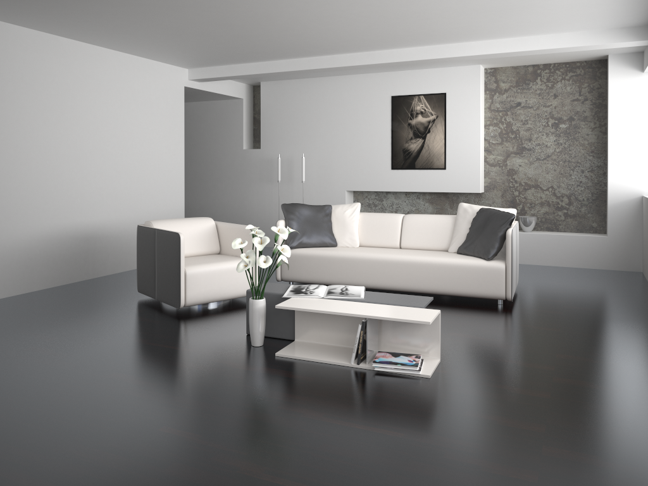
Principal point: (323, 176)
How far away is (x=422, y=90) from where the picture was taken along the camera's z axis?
291 inches

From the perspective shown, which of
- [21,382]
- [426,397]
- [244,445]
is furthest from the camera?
[21,382]

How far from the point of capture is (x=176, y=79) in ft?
23.5

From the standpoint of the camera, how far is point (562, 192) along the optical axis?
6944 mm

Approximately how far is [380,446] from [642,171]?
537 cm

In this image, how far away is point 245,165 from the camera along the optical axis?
8.59m

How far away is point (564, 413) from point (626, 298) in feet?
9.41

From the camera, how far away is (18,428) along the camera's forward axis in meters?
2.50

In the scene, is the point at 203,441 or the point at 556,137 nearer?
the point at 203,441

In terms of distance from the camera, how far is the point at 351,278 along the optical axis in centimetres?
522

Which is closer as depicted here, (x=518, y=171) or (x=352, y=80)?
(x=518, y=171)

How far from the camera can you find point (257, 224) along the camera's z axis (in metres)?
8.49

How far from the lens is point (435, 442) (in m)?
2.36

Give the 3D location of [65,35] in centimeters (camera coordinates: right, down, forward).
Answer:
(-257, -140, 553)

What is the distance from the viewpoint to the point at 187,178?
9053mm

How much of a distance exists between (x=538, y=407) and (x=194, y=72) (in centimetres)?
593

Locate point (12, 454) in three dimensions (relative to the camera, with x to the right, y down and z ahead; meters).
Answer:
(-1.26, 1.13, 2.26)

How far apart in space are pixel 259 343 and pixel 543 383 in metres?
1.73

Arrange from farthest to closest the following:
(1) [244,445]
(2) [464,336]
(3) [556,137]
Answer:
1. (3) [556,137]
2. (2) [464,336]
3. (1) [244,445]

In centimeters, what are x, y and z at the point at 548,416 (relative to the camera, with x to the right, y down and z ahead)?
(105, 113, 262)

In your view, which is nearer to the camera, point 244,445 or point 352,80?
point 244,445

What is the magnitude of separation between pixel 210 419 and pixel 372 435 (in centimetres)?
75

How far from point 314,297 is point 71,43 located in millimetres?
3891
